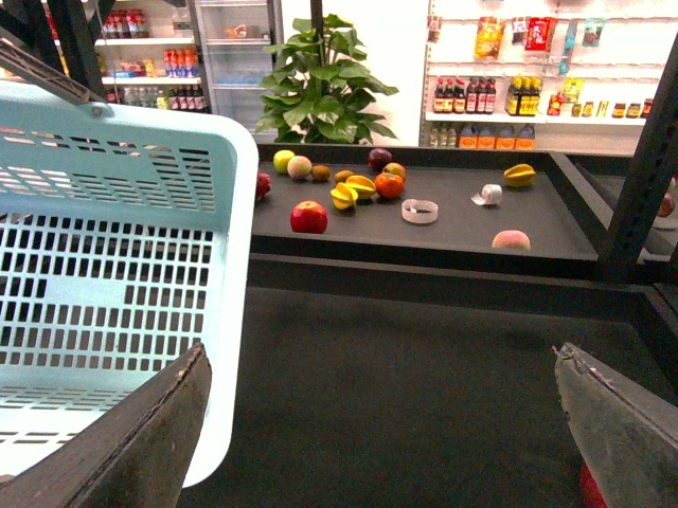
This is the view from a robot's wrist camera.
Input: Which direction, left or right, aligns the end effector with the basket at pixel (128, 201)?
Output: Left, no doubt.
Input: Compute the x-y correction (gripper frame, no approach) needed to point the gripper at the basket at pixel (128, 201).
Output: Go 9.5 in to the left and 4.2 in down.
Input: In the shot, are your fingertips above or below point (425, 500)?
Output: The fingertips appear above point (425, 500) in the shot.
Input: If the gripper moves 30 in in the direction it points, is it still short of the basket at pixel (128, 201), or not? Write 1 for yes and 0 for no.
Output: 0
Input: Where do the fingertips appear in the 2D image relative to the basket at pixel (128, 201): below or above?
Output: In the 2D image, the fingertips are below the basket at pixel (128, 201).
